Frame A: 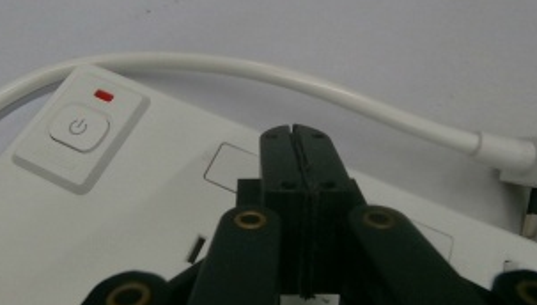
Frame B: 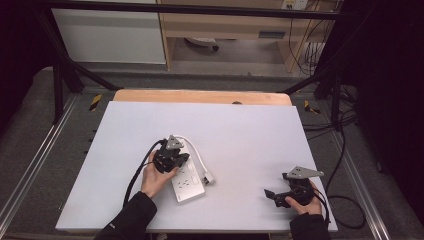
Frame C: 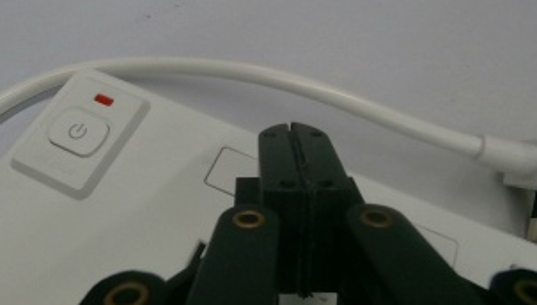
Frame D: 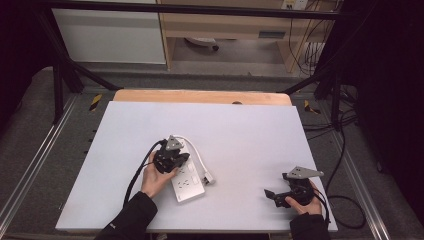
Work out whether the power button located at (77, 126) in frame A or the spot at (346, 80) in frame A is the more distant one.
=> the spot at (346, 80) in frame A
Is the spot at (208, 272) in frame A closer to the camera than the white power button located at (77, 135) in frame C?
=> yes
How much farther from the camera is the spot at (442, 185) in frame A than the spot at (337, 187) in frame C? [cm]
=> 7.0 cm
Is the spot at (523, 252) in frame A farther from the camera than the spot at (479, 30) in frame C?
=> no
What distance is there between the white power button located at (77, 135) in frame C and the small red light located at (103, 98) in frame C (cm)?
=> ~1.6 cm
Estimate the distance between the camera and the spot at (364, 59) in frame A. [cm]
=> ~17.2 cm
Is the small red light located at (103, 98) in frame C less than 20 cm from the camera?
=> yes
